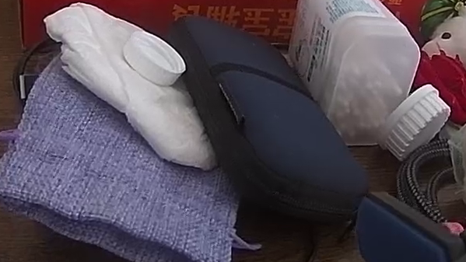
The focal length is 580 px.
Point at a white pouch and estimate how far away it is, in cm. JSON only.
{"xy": [130, 81], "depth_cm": 23.9}
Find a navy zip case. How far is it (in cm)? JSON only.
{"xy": [270, 127], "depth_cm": 22.9}
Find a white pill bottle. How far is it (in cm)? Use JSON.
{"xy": [355, 65], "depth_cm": 27.0}
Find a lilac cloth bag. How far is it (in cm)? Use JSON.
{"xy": [114, 182], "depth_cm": 20.1}
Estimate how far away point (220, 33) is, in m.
0.301
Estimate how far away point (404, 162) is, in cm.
27.0
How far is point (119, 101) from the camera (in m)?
0.226
